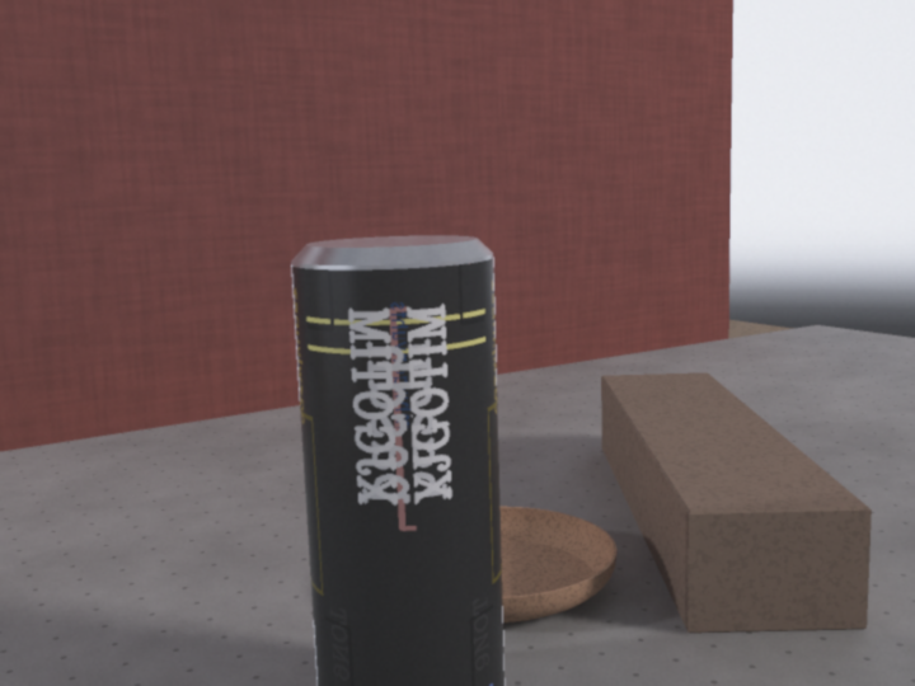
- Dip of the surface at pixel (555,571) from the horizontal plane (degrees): 0 degrees
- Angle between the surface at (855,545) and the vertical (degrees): 0 degrees
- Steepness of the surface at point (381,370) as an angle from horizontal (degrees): 90 degrees
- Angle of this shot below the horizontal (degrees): 10 degrees
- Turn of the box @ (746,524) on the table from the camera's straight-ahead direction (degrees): 1 degree
